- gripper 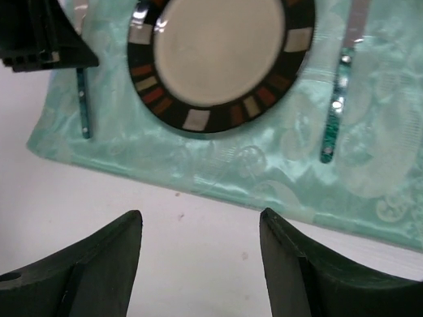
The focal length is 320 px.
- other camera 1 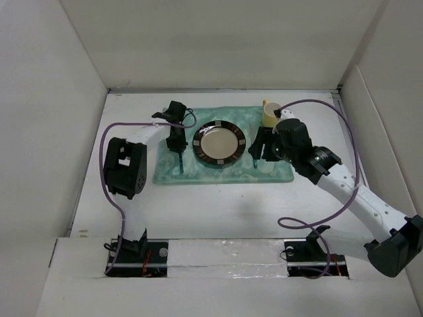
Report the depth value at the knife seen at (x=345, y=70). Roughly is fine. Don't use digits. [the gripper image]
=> Three hundred twenty-two millimetres.
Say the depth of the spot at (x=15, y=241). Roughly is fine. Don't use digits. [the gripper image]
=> Four hundred ninety-four millimetres.
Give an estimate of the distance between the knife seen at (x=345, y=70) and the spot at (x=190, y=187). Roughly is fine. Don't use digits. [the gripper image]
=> Two hundred seven millimetres.
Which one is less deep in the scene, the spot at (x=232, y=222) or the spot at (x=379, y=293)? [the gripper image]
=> The spot at (x=379, y=293).
